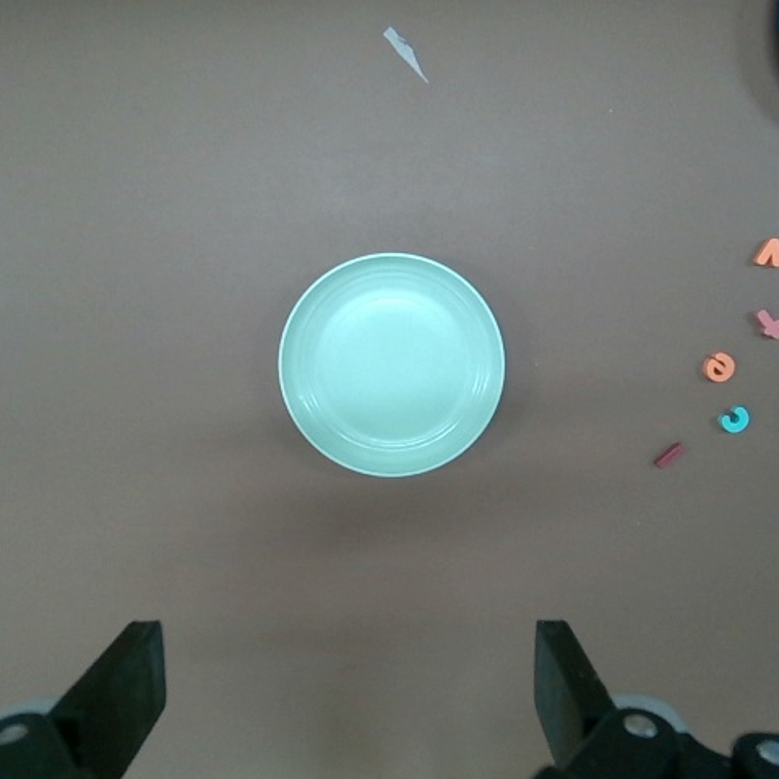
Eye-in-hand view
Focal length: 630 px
the plate @ <391, 356> sideways distance from gripper - Right 10 mm
Cam-frame end effector up/down to face the plate @ <391, 356> - Up
fingertip approach distance the plate @ <391, 356> - 411 mm
